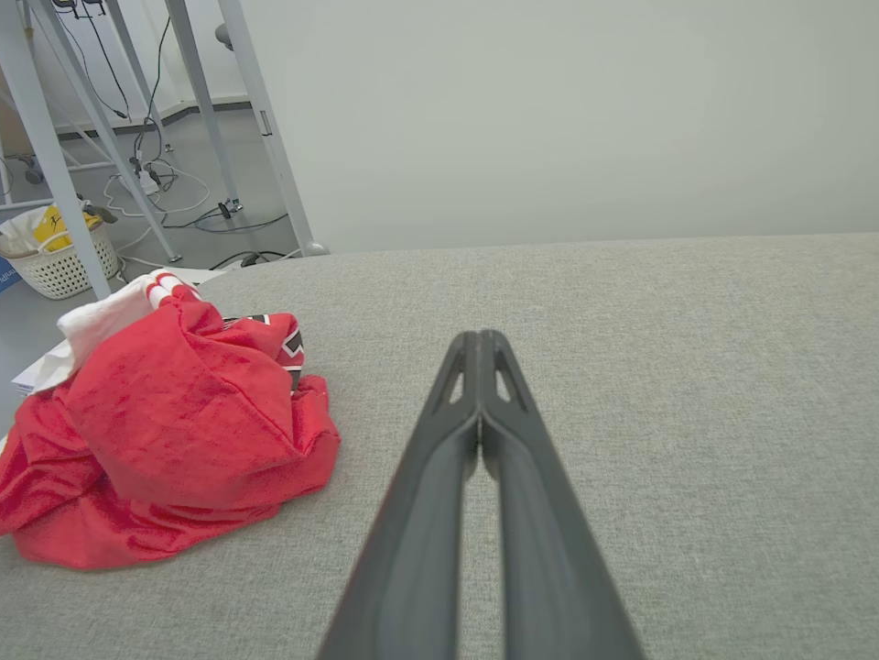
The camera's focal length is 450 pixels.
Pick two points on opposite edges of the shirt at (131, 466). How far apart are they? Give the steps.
Actual size ≈ 13.1 cm
Edge pixels: (70, 312), (168, 557)
Size in the image = √((168 - 70)² + (557 - 312)²) = 264 px
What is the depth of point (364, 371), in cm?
31.5
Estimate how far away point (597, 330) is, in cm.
32.6
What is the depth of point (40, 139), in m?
0.799
